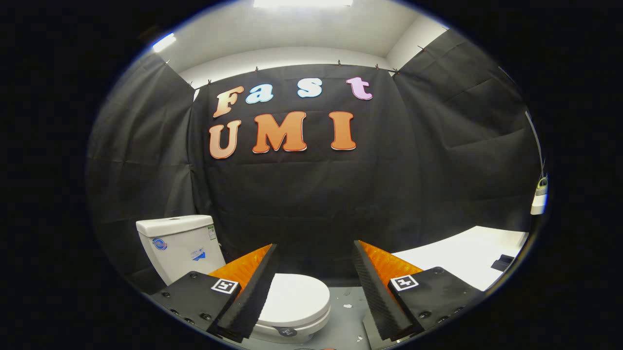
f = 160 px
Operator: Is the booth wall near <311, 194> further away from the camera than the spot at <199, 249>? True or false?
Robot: true
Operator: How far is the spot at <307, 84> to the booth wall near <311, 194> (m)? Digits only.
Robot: 1.067
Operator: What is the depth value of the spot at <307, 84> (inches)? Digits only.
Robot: 46.5
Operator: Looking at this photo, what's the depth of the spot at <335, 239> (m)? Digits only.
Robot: 1.022
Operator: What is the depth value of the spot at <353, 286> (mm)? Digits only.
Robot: 890
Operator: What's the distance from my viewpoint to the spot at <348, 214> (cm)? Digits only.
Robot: 103.4
